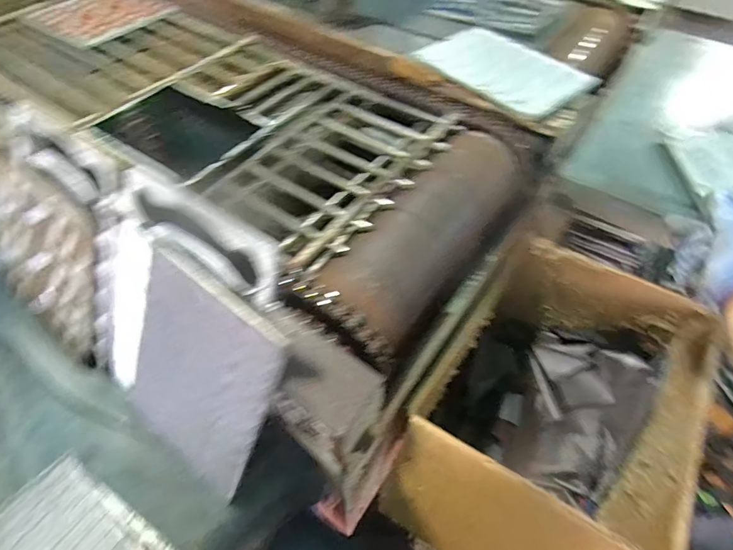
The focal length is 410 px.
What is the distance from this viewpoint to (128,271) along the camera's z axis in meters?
0.374

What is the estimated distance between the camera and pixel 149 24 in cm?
78.8

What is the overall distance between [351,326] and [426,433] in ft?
0.595

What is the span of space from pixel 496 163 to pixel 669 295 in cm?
32.6

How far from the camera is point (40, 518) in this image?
14.43 inches

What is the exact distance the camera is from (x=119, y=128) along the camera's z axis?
0.563m

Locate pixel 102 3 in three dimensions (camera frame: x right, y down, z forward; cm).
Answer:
(-51.7, -53.3, 80.9)

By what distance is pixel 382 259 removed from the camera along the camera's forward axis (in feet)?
1.470

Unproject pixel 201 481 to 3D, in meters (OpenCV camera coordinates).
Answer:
(-0.157, 0.197, 0.394)

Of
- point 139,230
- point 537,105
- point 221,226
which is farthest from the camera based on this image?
point 537,105

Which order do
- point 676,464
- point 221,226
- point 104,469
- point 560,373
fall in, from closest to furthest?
1. point 221,226
2. point 104,469
3. point 676,464
4. point 560,373

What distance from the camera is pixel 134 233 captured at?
0.362 meters

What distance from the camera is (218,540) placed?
1.248 ft

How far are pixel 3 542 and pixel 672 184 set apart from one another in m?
0.861

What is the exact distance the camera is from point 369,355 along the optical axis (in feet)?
1.289

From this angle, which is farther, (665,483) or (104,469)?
(665,483)

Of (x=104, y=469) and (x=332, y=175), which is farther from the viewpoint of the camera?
(x=332, y=175)

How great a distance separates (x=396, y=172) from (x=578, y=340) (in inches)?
19.48

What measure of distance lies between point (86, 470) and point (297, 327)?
0.253m

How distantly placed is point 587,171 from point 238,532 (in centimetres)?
65.4

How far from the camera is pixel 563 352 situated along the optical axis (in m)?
0.754

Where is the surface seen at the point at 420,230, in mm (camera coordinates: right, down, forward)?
(64, -53, 490)

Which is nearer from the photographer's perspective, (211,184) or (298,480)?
(298,480)
